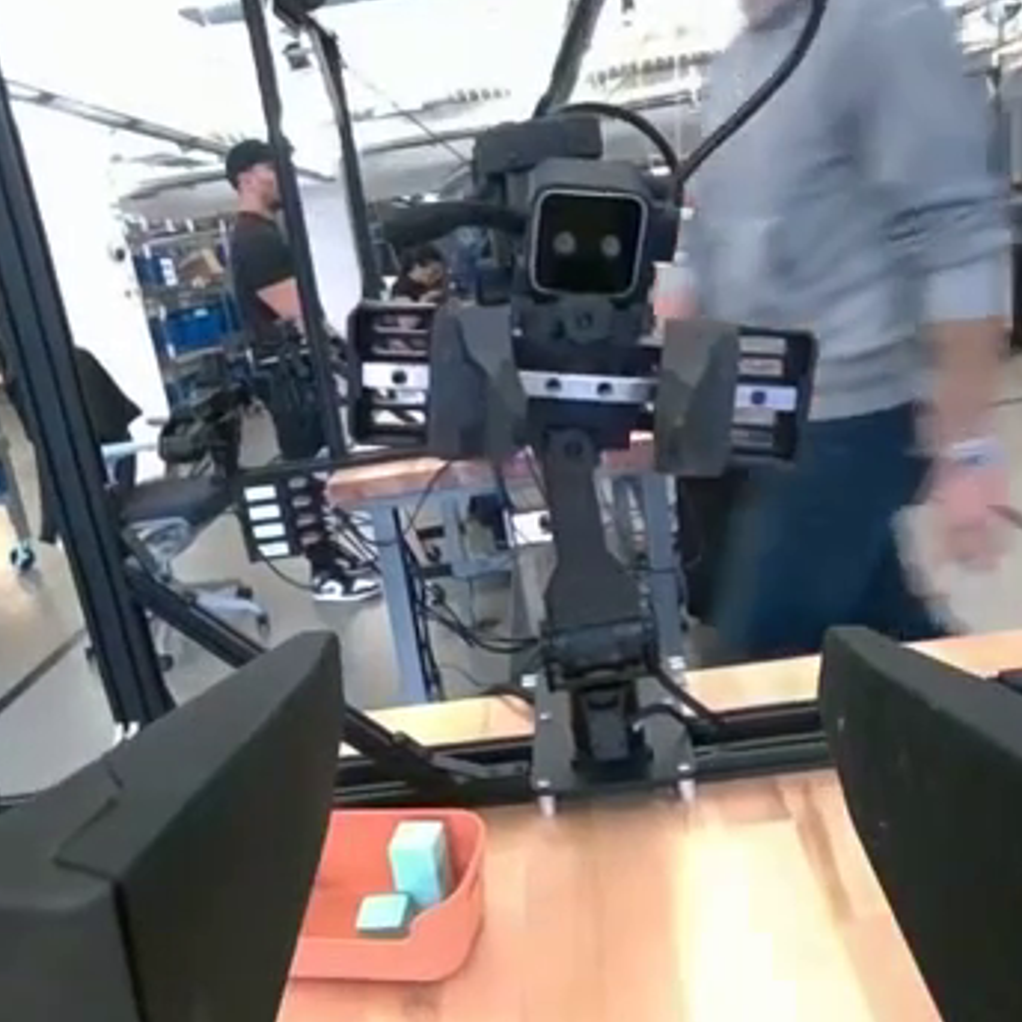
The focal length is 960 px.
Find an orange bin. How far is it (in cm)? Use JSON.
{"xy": [343, 958], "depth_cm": 57.4}
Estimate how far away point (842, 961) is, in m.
0.539
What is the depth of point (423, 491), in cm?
198.3
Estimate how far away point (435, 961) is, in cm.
56.5
